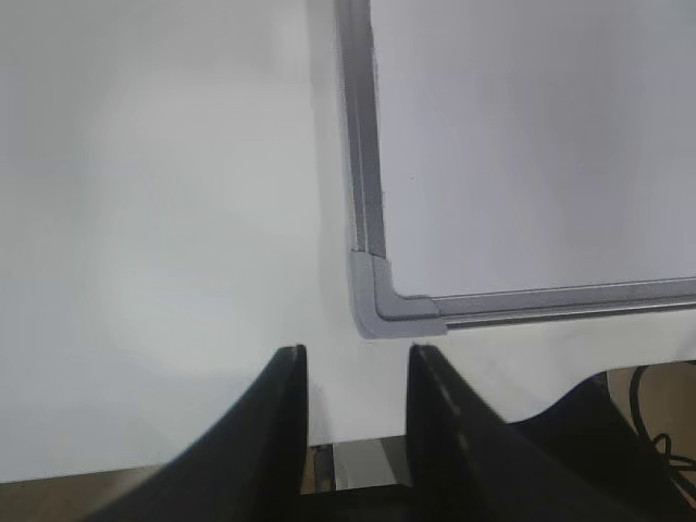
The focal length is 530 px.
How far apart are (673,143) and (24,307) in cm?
38.5

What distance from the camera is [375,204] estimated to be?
30.8 cm

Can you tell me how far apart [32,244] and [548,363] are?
0.305 meters

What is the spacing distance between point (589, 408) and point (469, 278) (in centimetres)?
11.5

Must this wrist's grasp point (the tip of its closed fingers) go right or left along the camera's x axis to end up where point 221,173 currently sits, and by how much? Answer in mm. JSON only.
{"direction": "left", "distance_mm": 74}

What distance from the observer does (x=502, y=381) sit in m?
0.327

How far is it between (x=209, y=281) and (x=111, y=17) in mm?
151

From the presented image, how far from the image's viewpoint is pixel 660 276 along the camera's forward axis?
33.0cm

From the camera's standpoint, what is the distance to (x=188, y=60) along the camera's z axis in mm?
294

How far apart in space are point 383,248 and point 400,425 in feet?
0.355

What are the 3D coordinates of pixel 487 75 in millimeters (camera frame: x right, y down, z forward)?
(80, -96, 309)

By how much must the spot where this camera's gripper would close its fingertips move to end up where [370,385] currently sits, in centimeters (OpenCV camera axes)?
(1.0, 4.9, 19.8)

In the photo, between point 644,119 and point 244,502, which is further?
point 644,119

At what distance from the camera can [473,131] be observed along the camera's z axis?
1.019 feet

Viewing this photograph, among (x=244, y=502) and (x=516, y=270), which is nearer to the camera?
(x=244, y=502)

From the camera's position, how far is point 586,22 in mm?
313

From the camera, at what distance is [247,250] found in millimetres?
305

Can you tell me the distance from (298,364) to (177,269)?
0.705ft

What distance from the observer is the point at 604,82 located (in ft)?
1.040

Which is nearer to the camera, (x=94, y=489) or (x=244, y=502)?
(x=244, y=502)

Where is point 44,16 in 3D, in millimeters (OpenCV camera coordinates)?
(-161, -120, 285)

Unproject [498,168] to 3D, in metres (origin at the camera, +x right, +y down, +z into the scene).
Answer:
(0.088, -0.044, 0.314)

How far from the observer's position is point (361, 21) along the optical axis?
0.300m

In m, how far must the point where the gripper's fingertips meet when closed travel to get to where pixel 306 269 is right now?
0.192

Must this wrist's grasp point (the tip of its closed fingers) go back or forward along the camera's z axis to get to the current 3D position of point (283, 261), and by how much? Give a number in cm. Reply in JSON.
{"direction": "forward", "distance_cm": 18.7}
